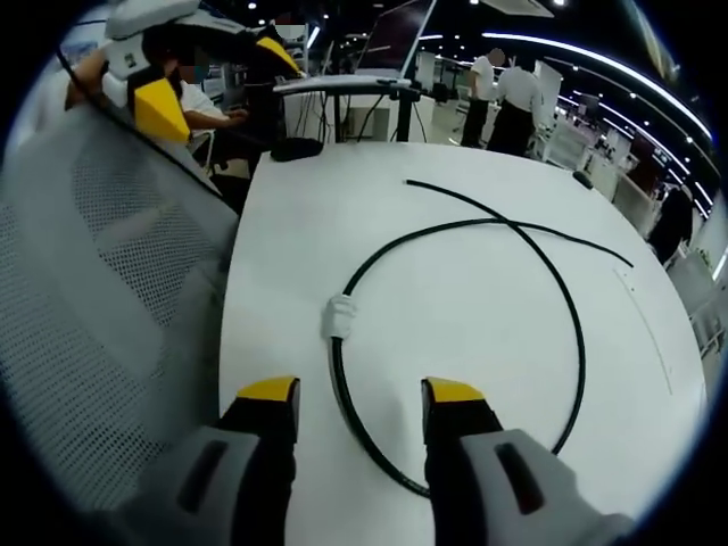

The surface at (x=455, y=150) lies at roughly 19 inches from the camera.
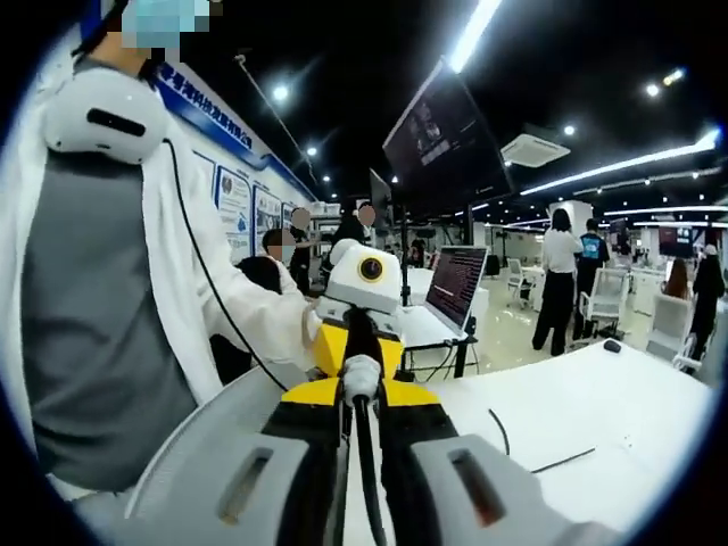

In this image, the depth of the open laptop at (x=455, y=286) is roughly 27 inches.
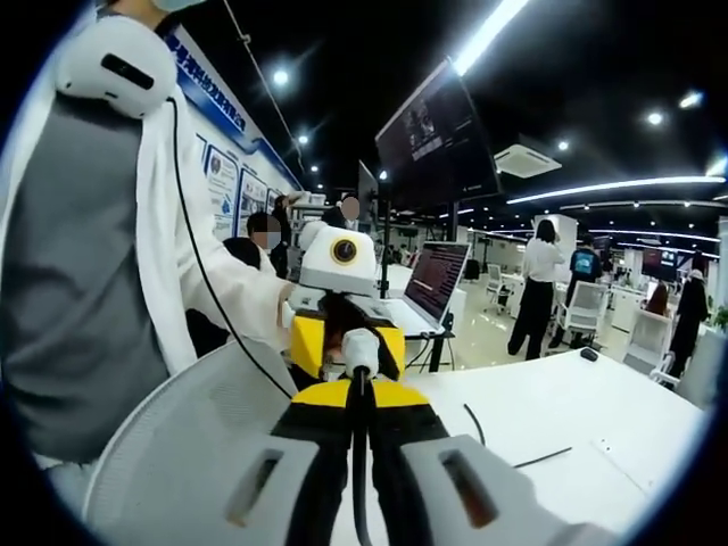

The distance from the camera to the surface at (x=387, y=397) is 4 inches.
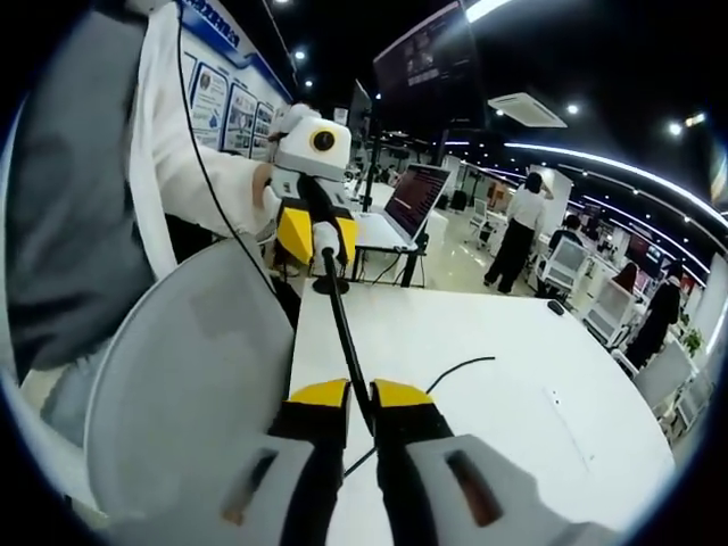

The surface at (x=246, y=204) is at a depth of 11 inches.
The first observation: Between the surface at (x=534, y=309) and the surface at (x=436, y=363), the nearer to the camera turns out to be the surface at (x=436, y=363).
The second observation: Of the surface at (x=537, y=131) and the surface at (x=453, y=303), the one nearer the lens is the surface at (x=453, y=303).
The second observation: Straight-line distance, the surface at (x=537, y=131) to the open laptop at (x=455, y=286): 117 inches.
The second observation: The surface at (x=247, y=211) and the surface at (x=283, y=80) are 60 inches apart.
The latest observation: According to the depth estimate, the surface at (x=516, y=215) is 87 inches from the camera.
